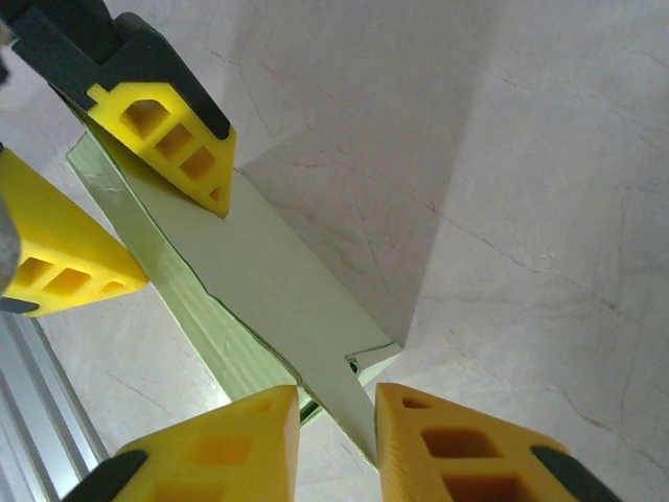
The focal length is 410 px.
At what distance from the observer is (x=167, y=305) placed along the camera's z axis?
0.474 ft

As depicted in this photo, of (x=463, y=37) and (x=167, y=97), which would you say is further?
(x=463, y=37)

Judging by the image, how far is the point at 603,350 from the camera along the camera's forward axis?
0.19 m

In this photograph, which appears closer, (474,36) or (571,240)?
(571,240)

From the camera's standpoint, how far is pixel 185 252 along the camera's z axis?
0.11 meters

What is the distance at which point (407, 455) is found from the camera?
0.202 feet

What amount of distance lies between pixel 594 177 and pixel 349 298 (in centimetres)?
13.7

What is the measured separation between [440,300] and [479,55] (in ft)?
0.46

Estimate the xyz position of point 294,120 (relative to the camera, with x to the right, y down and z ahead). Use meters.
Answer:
(-0.022, -0.083, 0.259)

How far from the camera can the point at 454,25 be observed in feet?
0.78

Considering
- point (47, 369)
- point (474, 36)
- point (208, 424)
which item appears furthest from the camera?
point (47, 369)

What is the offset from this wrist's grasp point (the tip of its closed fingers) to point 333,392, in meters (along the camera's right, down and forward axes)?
(0.000, 0.003, 0.019)

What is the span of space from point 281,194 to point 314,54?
93 mm

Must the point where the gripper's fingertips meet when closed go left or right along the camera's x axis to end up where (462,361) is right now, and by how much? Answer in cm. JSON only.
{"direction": "right", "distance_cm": 6.6}

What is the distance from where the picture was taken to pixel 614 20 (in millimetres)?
210

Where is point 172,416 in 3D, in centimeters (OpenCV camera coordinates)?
(-9.8, 10.2, 25.4)

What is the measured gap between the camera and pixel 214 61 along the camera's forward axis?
0.28 m

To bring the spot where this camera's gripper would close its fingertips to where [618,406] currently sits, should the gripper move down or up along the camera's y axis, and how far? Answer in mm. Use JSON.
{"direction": "down", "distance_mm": 35}

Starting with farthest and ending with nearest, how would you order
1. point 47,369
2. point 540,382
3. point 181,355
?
1. point 47,369
2. point 181,355
3. point 540,382

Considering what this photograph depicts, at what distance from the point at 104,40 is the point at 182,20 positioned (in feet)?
0.82

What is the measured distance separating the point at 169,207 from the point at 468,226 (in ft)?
0.50

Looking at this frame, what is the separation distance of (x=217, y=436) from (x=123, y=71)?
8.4 cm

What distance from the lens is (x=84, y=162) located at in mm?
167

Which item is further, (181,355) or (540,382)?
(181,355)

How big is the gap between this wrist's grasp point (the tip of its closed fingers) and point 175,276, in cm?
8.2

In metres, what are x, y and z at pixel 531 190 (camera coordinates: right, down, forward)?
(0.104, -0.032, 0.210)

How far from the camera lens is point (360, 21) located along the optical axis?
25.5cm
